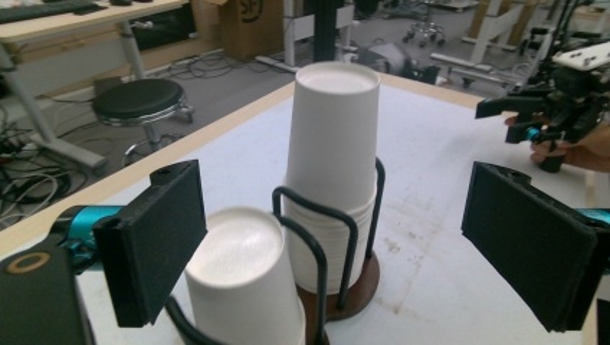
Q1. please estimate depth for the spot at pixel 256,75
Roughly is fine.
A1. approximately 230 cm

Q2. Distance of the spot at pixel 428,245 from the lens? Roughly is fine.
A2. approximately 35 cm

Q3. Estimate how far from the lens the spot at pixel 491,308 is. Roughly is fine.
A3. approximately 29 cm

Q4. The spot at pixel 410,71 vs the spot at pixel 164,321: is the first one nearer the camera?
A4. no

